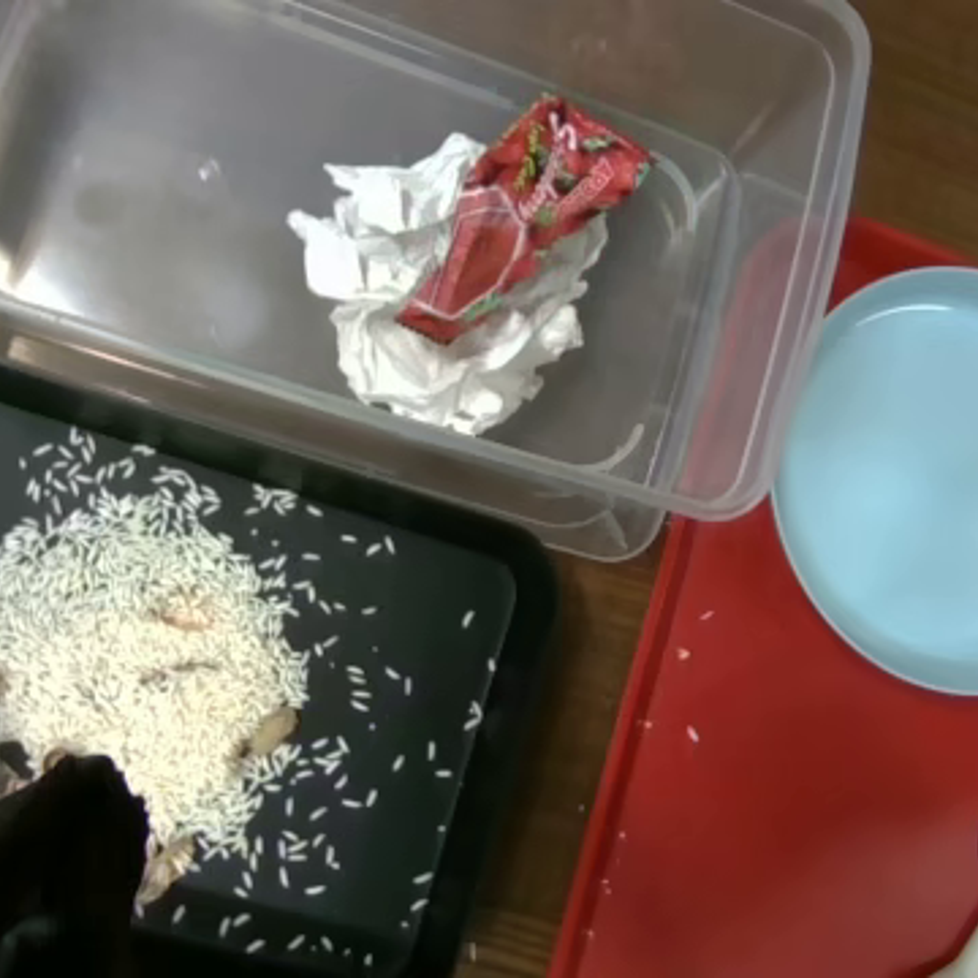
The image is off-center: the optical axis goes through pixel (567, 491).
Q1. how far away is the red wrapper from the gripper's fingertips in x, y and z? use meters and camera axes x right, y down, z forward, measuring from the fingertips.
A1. [-0.001, -0.161, 0.257]

